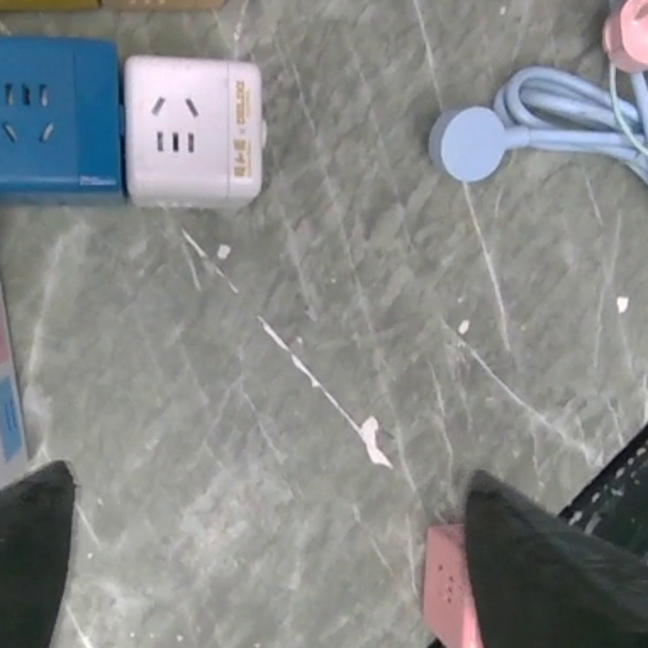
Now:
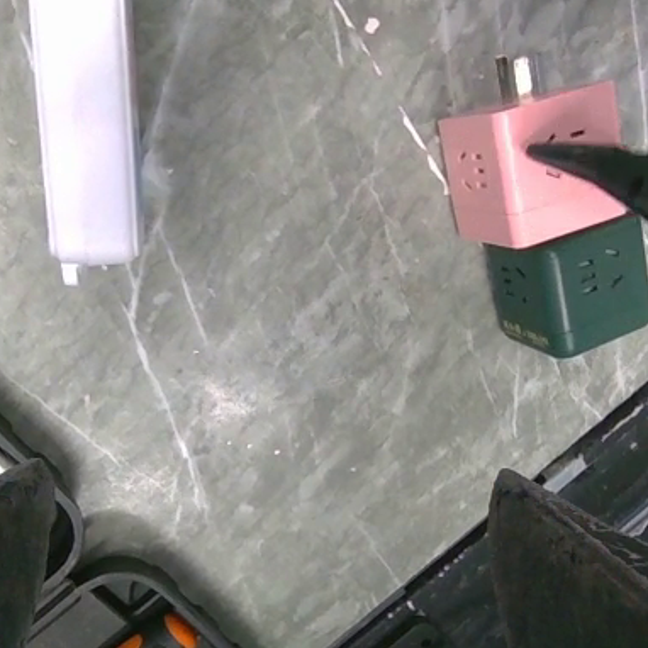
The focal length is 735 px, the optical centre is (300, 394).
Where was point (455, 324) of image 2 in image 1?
[340, 501]
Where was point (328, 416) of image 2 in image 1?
[225, 599]
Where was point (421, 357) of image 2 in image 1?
[310, 534]
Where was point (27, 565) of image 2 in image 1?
on the gripper
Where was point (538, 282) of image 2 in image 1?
moved
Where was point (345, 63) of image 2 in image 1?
[202, 287]
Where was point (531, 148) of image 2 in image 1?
moved
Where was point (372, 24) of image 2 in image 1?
[223, 250]
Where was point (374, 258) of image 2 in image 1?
[251, 452]
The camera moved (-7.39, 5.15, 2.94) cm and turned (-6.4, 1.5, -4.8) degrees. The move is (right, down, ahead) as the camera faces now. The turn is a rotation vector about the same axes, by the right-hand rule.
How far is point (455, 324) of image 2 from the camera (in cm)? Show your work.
Match in image 1: (340, 501)
Lens distortion: small
Without the rotation = (340, 501) rotated by (6.4, -1.5, 4.8) degrees = (315, 420)
Parallax in x = 315 - 455 = -140 px
Pixels from centre = 315 - 300 = 15 px
Depth = (focal length · move right - pixels from centre · move ahead) / parallax = (735 · (-7.39) - 15 · 2.94) / (-140) = (-5431.65 - 44.1) / (-140) = -5475.75 / (-140) = 39.1 cm
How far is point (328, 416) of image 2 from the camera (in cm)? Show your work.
Match in image 1: (225, 599)
Lens distortion: small
Without the rotation = (225, 599) rotated by (6.4, -1.5, 4.8) degrees = (194, 506)
Parallax in x = 194 - 328 = -134 px
Pixels from centre = 194 - 300 = -106 px
Depth = (focal length · move right - pixels from centre · move ahead) / parallax = (735 · (-7.39) - (-106) · 2.94) / (-134) = (-5431.65 - (-311.64)) / (-134) = -5120.01 / (-134) = 38.2 cm
